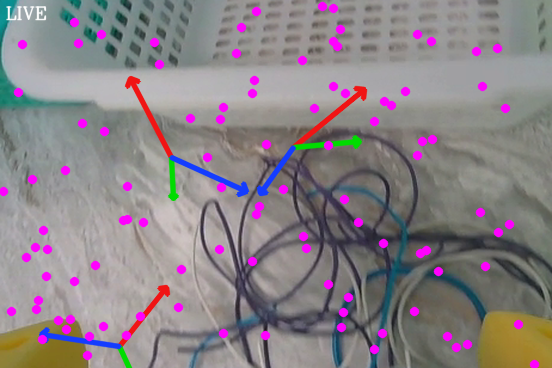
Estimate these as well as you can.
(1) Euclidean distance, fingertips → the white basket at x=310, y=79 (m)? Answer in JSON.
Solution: {"value_m": 0.085}
